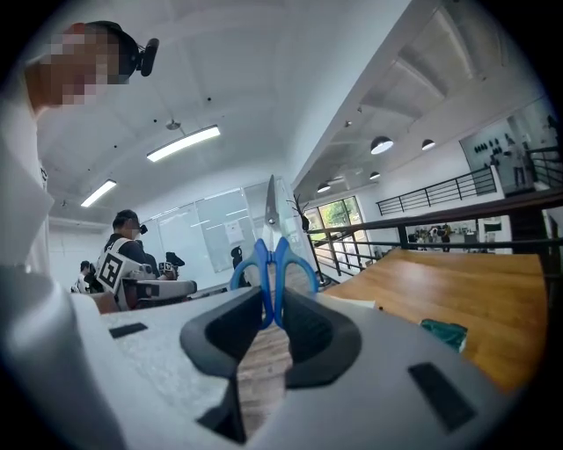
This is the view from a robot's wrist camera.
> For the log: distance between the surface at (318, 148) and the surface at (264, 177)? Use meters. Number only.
1.474
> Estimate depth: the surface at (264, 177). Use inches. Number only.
114.6
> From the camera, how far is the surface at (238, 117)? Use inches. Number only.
87.8
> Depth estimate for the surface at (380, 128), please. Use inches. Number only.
137.4
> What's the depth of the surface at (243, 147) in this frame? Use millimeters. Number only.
2921
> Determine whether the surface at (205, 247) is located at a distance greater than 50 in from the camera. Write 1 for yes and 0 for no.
1
